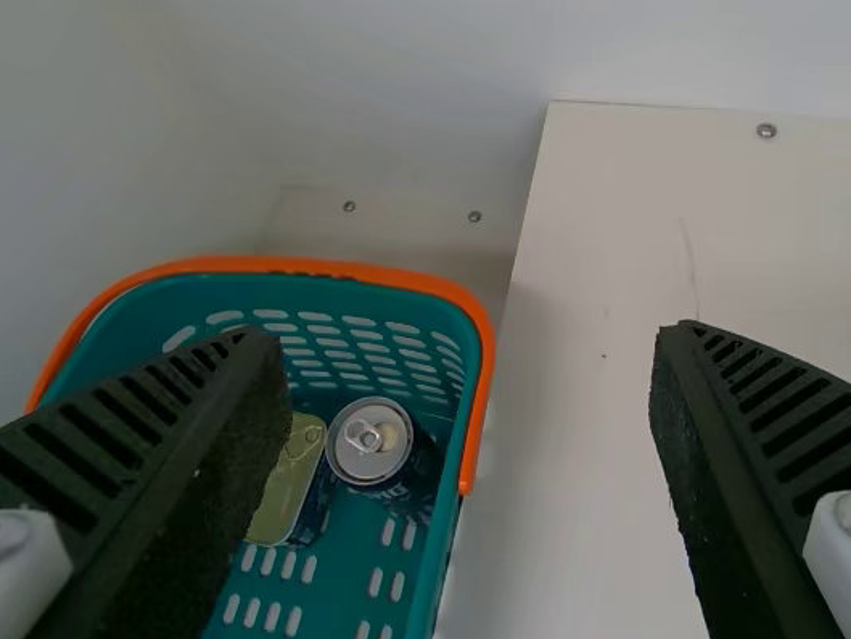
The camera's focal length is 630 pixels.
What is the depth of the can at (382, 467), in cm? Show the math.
Real size ≈ 5.3 cm
Endpoints: (368, 495), (409, 416)
Size in the image = √((409 − 368)² + (495 − 416)²) = 89 px
Distance from the camera = focal length × real size / size in the image = 630 × 5.3 / 89 = 37.5 cm
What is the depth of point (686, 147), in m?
0.475
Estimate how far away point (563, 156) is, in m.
0.484
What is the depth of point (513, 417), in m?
0.390
